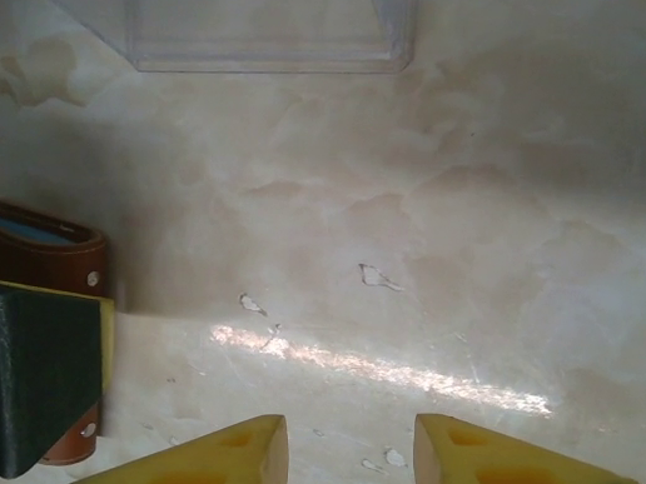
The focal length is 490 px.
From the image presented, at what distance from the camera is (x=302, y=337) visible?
7.51 inches

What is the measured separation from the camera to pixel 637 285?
14.7 centimetres

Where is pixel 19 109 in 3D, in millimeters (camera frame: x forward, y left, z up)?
(217, 130, 57)

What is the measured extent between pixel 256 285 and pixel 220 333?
0.090 feet

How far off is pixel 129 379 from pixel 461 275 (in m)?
0.156

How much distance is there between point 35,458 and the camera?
156 mm

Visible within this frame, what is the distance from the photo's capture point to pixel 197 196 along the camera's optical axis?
0.195m

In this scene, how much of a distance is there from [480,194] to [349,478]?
0.124m

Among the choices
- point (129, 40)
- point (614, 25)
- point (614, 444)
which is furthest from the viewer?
point (129, 40)

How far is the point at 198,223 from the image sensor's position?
197mm

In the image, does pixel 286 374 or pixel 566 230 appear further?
pixel 286 374

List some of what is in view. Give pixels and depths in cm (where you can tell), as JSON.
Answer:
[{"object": "clear acrylic stand", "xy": [261, 9]}, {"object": "holder", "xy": [36, 247], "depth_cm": 18.2}]

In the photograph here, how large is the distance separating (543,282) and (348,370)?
0.256ft

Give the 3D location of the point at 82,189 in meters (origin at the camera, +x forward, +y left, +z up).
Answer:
(0.214, 0.102, 0.022)

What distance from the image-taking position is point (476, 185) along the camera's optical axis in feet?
0.520

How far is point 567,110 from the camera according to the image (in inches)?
5.72

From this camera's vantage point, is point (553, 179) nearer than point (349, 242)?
Yes

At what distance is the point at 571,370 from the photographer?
158 mm
